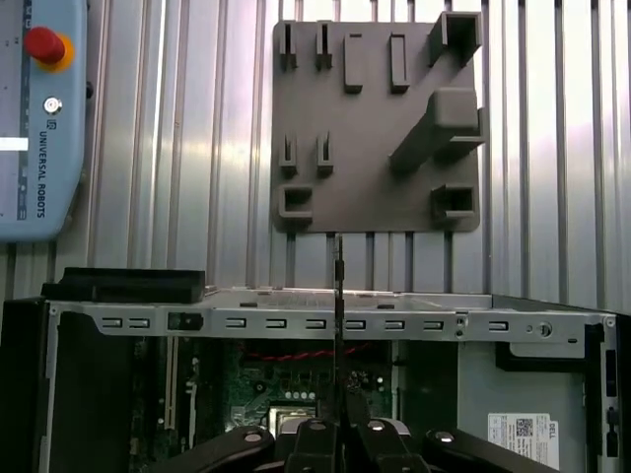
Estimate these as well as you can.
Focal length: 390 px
Question: the pendant near [39, 119] or the spot at [313, 309] nearer to camera
Answer: Of the spot at [313, 309] and the pendant near [39, 119], the one nearer the lens is the spot at [313, 309].

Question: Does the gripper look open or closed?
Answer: The gripper looks closed, with its fingers together near the middle of the view.

Question: By what amount is the spot at [52, 275] deeper than the spot at [79, 274]?
Answer: From the camera, the spot at [52, 275] is more distant than the spot at [79, 274] by 13.4 cm.

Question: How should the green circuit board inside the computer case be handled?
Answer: Avoid pressing on or scraping its components, and guard against static when touching it.

Question: Depth of the spot at [141, 43] from the viewer?
Answer: The z-distance from the camera to the spot at [141, 43] is 40.2 cm.

Question: what is distance of the spot at [311, 407] to the camera
Answer: The photo places the spot at [311, 407] at a depth of 35.7 cm.

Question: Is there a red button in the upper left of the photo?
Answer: Yes, there is a round red button with a yellow base in the upper left.

